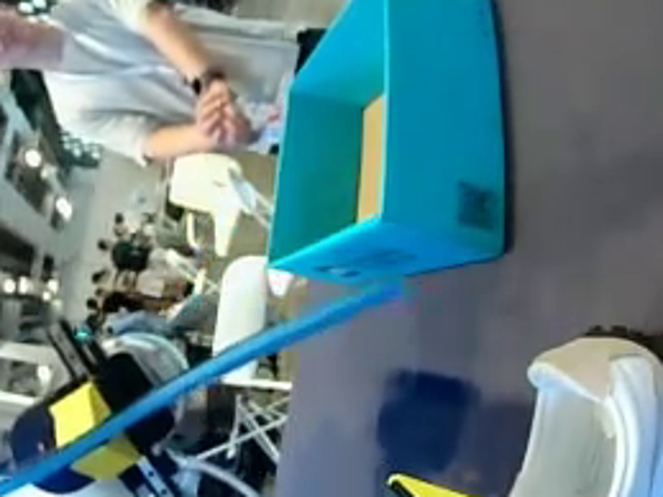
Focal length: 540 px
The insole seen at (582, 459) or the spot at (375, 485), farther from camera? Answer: the spot at (375, 485)
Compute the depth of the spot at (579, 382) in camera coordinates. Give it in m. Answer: 0.261 metres
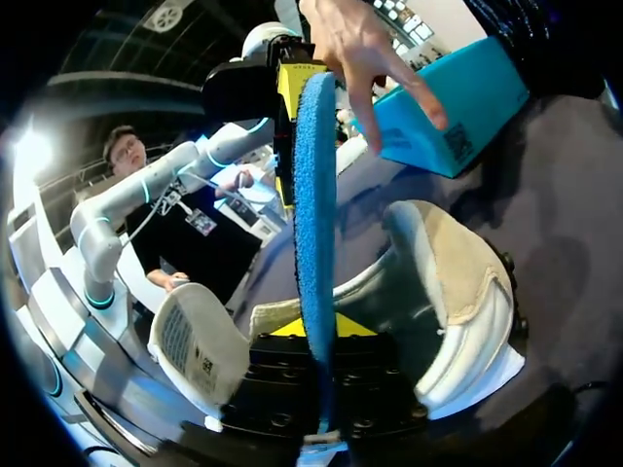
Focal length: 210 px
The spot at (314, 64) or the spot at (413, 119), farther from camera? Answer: the spot at (413, 119)
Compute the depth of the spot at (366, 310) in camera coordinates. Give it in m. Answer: 0.118 metres
